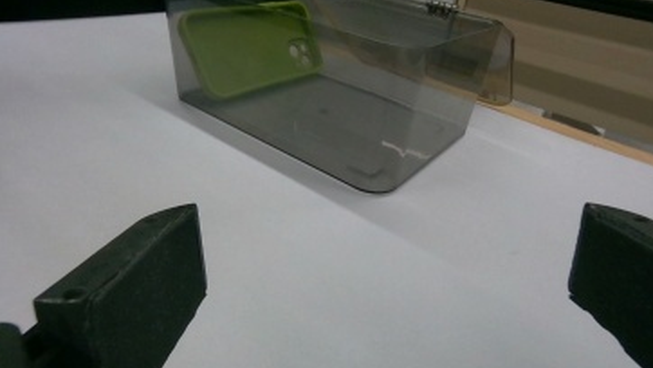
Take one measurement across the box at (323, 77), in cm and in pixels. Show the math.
Physical span ≈ 25.0 cm
Edges: (172, 42), (469, 111)
Span in the image = √((469 - 172)² + (111 - 42)²) = 305 px
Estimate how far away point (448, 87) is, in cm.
26.7
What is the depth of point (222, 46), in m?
0.28
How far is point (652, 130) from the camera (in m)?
1.20
